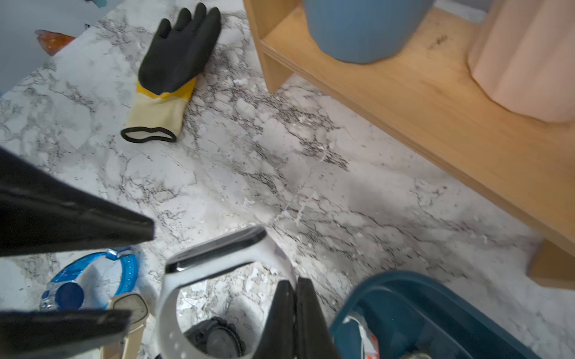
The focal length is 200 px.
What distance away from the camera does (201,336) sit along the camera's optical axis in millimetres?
167

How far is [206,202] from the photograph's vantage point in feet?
0.816

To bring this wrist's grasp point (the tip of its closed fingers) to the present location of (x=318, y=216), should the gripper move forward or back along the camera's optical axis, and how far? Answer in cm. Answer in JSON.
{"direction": "forward", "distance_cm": 13.6}

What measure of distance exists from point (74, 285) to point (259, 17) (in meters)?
0.331

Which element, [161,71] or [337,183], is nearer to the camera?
[337,183]

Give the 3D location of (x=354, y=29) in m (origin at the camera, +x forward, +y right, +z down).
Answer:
(0.159, 0.052, -0.109)

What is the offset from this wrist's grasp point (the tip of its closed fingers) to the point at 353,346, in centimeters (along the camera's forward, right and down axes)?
(8.1, 5.7, 8.8)

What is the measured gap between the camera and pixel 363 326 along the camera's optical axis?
0.179 m

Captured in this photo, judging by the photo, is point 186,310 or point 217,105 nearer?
point 186,310

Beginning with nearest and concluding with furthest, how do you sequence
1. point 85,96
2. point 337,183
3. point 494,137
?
point 494,137 < point 337,183 < point 85,96

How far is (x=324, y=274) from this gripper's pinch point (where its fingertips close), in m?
0.129

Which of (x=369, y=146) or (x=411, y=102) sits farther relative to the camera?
(x=369, y=146)

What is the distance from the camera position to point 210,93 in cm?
30.4

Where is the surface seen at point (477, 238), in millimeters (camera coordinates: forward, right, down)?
(208, 196, 59)

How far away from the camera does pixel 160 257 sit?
23.2 centimetres

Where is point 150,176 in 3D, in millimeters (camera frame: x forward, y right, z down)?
(268, -183, -1)

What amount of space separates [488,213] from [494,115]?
104mm

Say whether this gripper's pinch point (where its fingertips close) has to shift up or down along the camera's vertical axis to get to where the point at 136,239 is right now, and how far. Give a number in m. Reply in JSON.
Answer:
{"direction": "up", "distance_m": 0.028}

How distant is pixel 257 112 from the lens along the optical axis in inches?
11.23

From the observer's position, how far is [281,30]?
0.222 meters

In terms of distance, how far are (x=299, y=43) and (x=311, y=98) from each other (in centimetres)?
7.9

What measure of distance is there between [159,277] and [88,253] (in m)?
0.094

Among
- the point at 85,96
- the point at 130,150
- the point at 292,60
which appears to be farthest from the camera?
the point at 85,96

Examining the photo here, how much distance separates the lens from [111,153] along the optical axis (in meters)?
0.286

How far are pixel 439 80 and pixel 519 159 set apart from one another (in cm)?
8.6

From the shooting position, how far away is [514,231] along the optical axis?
0.207 metres

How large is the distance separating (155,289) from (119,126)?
0.756 ft
